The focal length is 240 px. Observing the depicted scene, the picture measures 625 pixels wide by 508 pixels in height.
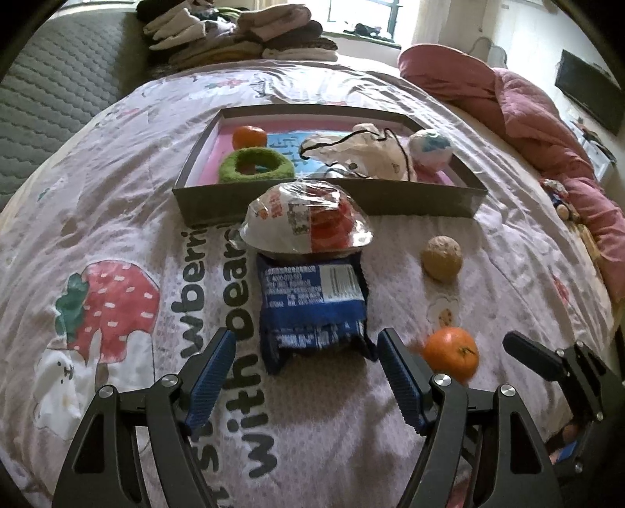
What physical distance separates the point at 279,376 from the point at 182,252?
0.114 meters

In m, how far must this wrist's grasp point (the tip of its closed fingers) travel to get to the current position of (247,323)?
0.037

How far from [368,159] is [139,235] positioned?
0.205 m

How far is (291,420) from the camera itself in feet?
0.357

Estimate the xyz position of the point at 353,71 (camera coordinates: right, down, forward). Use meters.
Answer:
(0.151, -0.666, 0.607)

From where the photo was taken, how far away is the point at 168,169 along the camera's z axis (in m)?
0.231

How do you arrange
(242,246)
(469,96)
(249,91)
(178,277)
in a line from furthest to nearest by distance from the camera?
1. (469,96)
2. (249,91)
3. (242,246)
4. (178,277)

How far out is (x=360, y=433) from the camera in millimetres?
103

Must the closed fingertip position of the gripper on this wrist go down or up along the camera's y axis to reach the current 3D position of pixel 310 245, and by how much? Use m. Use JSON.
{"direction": "up", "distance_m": 0.047}

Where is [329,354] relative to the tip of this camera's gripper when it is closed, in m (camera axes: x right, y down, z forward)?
(0.012, 0.015, 0.001)

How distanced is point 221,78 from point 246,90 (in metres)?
0.193

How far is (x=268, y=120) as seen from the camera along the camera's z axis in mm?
312

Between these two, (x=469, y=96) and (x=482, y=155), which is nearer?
(x=482, y=155)

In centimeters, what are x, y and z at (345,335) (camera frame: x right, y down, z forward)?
(1.9, 3.4, 11.6)

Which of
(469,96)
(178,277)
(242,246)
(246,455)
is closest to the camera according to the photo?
(246,455)

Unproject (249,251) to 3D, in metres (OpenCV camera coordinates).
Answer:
(-0.042, -0.012, 0.167)

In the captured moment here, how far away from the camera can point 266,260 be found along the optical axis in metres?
0.135

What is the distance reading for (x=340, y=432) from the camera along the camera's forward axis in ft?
0.342

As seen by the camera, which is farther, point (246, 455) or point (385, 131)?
point (385, 131)

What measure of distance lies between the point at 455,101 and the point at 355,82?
1.425 ft

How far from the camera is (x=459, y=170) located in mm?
237

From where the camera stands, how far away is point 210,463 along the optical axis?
0.089 m

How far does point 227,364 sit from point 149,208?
0.182 metres

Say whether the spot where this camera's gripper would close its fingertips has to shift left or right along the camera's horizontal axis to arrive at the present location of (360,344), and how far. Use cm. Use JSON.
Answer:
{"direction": "right", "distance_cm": 2.8}

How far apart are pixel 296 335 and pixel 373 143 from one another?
0.510 feet

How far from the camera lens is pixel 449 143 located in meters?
0.201

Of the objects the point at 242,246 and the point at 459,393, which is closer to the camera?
the point at 459,393
